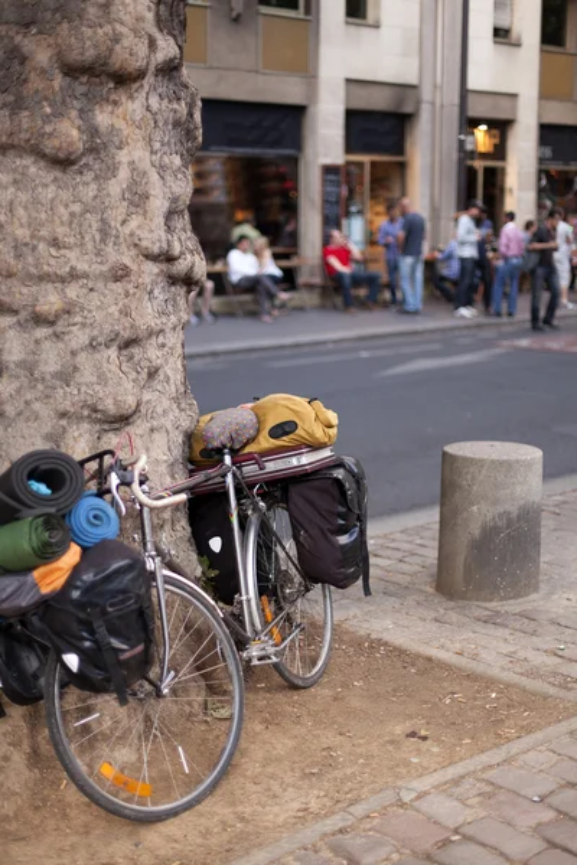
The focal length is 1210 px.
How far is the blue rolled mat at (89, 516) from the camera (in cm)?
361.3
